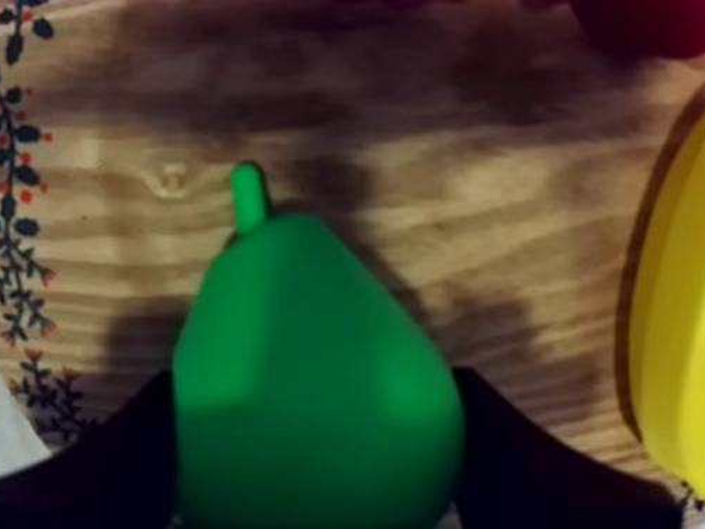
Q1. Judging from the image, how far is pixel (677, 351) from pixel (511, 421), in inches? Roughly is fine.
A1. 2 inches

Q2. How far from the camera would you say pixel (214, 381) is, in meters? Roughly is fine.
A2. 0.10 meters

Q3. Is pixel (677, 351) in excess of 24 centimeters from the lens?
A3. No

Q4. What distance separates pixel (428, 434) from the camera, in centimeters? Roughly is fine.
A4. 10 centimeters

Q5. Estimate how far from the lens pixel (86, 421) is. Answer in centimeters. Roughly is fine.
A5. 13 centimeters

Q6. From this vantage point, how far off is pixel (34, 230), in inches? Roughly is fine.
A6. 5 inches

